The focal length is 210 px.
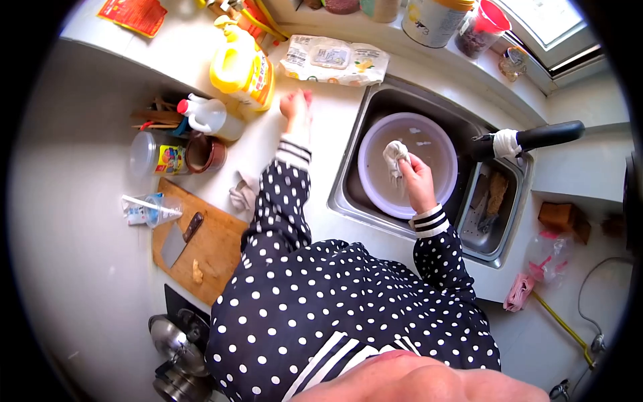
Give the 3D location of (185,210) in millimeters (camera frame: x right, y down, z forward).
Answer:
(-435, 18, 528)

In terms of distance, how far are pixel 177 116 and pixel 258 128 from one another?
0.25m

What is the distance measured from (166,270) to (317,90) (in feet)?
2.63

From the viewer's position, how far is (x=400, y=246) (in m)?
0.51

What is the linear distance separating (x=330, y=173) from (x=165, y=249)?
635mm

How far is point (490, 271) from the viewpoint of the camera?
18.89 inches

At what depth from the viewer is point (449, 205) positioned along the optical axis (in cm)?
58.5

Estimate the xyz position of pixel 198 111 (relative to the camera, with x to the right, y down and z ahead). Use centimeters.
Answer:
(-26.6, -19.5, 33.8)

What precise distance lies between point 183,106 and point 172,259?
529mm

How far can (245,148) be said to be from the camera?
0.51m

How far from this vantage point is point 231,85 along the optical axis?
0.31m

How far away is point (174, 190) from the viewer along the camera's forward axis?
52.0cm

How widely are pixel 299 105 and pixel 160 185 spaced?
21.42 inches

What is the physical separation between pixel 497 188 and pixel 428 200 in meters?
0.45

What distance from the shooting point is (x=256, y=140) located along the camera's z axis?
51.1 centimetres

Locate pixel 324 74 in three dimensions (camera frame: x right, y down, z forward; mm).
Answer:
(-2, -311, 418)

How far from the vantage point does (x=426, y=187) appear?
1.123 ft

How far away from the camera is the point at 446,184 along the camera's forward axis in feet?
1.96
